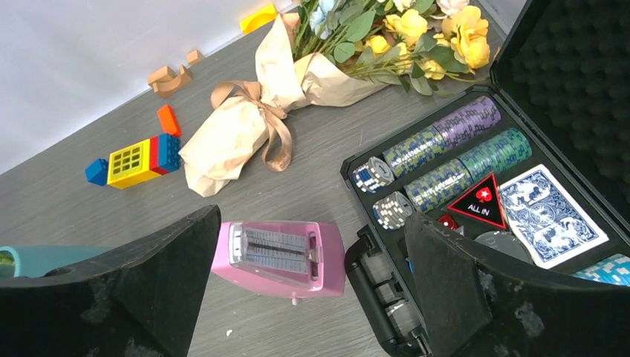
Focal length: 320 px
- With a barrier placed midway between the tan satin ribbon at (248, 91) and the tall teal vase at (38, 259), which side of it in the image, left or right, would the arm reach to grab the tall teal vase at (38, 259)?
= left
- Compared with the left side of the image, does the right side show less or more of the tall teal vase at (38, 259)?
= less
- If the rule is 'grab the tall teal vase at (38, 259) unless it is farther from the camera than the tan satin ribbon at (248, 91)', should the tall teal vase at (38, 259) be grabbed?
= yes
- To open up the sideways distance to the tan satin ribbon at (248, 91), should the arm shift left or right as seen by the wrist camera?
= right
